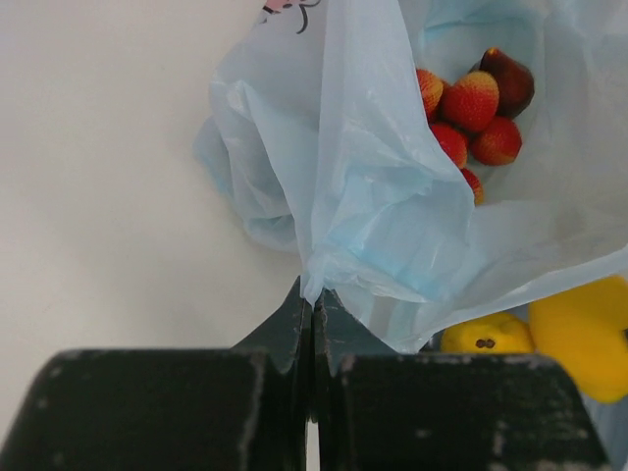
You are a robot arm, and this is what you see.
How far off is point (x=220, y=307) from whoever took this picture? Approximately 0.331 m.
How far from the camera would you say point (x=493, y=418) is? Approximately 0.030 m.
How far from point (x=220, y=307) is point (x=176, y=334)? Approximately 0.047 m.
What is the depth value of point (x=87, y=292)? Approximately 0.345 m.
